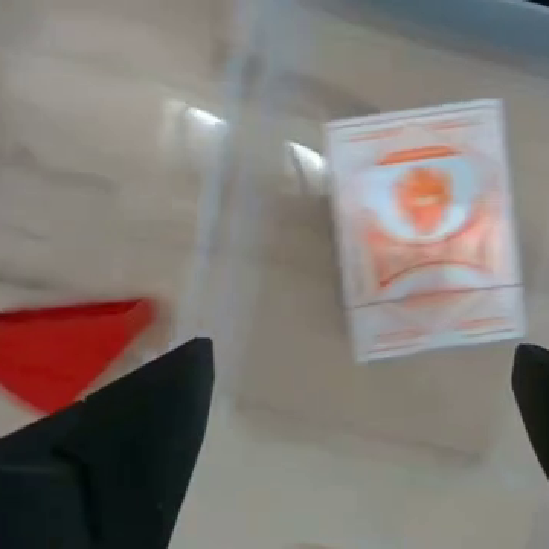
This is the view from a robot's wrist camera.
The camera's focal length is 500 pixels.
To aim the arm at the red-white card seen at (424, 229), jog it 2.9 centimeters right and 0.6 centimeters up.
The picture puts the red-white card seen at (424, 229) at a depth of 19.0 centimeters.
